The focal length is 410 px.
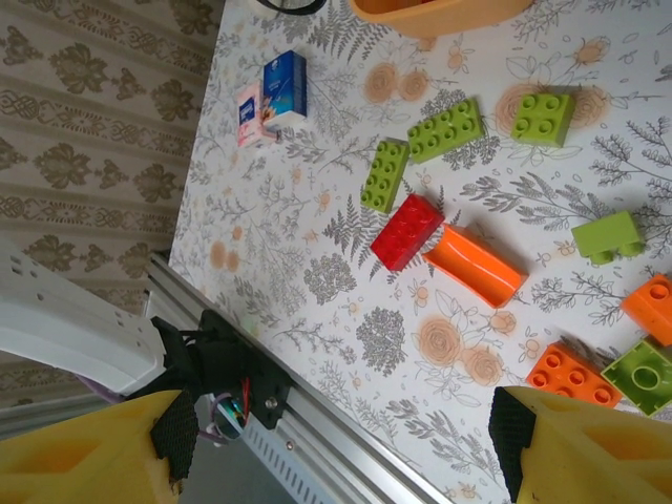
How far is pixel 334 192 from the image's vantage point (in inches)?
17.16

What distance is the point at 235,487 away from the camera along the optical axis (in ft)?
1.731

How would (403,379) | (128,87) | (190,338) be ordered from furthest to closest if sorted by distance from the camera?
1. (128,87)
2. (190,338)
3. (403,379)

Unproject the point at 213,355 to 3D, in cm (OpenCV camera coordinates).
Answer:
(-14.8, 12.2, 48.2)

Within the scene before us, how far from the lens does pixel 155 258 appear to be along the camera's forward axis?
0.726 metres

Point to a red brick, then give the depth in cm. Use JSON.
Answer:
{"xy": [407, 231], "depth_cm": 34.7}

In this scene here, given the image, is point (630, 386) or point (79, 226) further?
point (79, 226)

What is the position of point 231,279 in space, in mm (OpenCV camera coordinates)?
(-147, 38, 559)

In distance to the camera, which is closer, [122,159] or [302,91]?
[302,91]

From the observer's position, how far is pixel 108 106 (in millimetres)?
616

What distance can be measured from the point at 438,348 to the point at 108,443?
30.6cm

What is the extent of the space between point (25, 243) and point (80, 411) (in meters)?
0.290

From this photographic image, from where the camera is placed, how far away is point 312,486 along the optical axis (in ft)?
1.424

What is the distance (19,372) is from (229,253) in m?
0.409

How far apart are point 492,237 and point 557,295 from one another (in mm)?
63

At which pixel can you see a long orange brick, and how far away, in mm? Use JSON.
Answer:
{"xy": [473, 265], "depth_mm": 306}

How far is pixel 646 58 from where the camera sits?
0.257 m

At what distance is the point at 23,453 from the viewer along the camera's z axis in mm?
64

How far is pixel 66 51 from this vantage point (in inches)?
22.06
